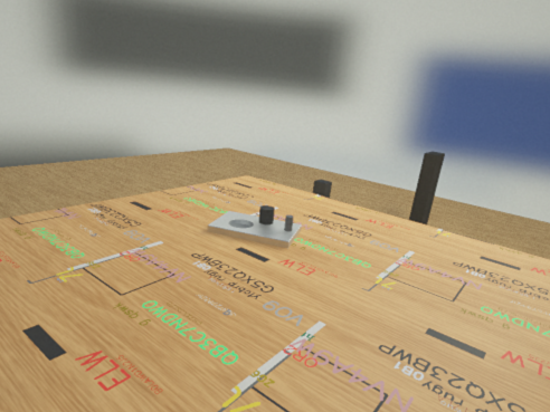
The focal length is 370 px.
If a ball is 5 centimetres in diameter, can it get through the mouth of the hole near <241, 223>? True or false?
False.
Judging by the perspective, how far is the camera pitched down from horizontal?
17 degrees.
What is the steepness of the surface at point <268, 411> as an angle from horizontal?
0 degrees.
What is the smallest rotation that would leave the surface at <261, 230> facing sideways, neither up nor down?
88 degrees.
